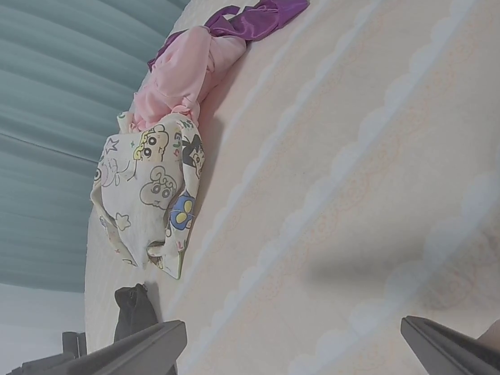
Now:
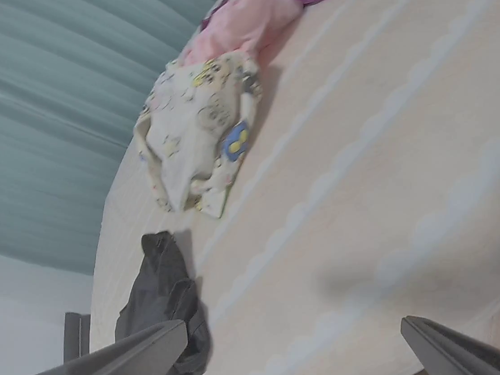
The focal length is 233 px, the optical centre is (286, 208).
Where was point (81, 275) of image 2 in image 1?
[73, 294]
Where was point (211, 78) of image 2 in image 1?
[149, 152]
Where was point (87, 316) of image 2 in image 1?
[83, 334]
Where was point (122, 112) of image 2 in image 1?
[98, 130]
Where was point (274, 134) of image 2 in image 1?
[215, 205]
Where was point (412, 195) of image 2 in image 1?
[321, 309]
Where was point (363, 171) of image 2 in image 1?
[283, 273]
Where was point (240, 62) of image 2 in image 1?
[177, 129]
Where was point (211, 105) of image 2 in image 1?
[153, 179]
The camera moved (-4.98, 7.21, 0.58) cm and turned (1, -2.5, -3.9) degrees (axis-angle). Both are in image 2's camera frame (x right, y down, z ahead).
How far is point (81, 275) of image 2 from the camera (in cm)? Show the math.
Same point in image 1: (73, 294)
Lens distortion: too large to triangulate
Depth by eye ≈ 195.6 cm
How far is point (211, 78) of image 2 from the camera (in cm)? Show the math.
Same point in image 1: (149, 152)
Lens distortion: too large to triangulate
Depth by eye ≈ 21.7 cm
